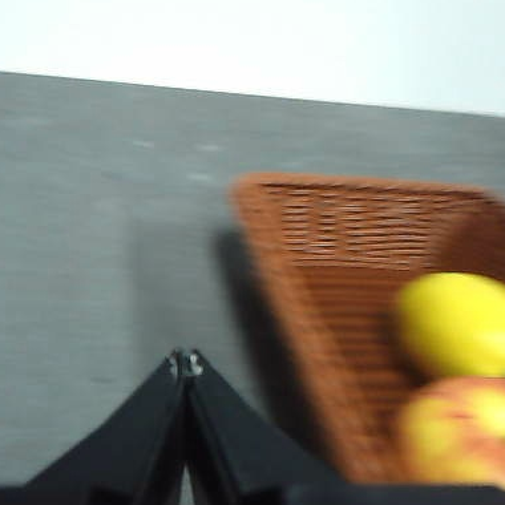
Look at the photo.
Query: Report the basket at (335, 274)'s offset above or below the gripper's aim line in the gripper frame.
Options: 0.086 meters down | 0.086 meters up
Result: 0.086 meters down
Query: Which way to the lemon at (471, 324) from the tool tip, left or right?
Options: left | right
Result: right
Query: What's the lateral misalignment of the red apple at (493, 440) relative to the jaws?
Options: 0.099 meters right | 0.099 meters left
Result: 0.099 meters right
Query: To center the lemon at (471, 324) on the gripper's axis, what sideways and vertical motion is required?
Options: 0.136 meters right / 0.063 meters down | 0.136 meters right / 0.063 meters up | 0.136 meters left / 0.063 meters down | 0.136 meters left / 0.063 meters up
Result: 0.136 meters right / 0.063 meters down
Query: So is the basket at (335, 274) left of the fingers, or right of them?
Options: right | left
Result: right
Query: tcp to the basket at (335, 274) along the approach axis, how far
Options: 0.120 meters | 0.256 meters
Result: 0.256 meters
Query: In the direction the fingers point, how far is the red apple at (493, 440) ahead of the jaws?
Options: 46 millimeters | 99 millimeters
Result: 46 millimeters
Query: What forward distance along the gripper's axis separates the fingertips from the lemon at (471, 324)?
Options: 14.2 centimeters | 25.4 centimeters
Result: 14.2 centimeters
